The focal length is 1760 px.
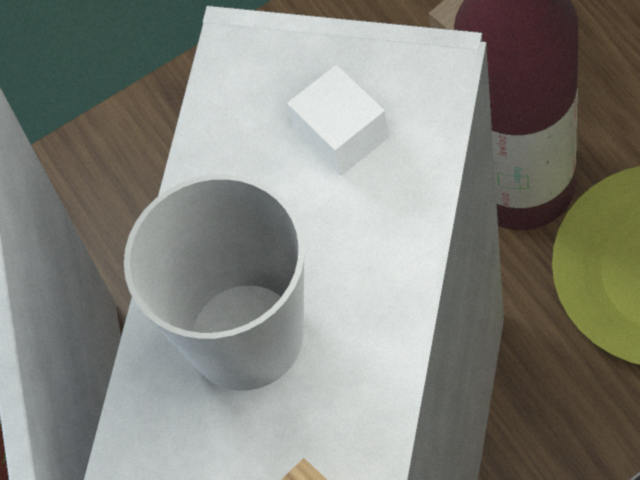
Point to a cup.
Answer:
[222,277]

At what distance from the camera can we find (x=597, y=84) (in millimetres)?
1485

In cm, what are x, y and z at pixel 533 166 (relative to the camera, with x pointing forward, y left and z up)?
(133.8, -16.2, 5.6)

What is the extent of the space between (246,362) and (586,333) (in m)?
0.517

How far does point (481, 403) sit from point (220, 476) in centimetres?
39.6

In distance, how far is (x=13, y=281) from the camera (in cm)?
102.8

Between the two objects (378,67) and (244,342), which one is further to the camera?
(378,67)

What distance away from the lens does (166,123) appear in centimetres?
151.8

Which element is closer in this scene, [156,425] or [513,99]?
[156,425]

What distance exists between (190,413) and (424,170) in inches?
7.61

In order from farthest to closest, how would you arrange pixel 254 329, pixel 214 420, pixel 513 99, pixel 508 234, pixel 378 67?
pixel 508 234
pixel 513 99
pixel 378 67
pixel 214 420
pixel 254 329

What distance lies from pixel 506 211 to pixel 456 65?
386mm

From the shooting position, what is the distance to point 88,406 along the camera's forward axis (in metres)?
1.184

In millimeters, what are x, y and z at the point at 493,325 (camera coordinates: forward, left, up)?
(1315, -130, -64)

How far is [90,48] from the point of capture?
7.989 feet

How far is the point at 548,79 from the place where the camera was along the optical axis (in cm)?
123.5

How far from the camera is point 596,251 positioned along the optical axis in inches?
55.44

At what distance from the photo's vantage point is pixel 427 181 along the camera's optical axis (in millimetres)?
1003
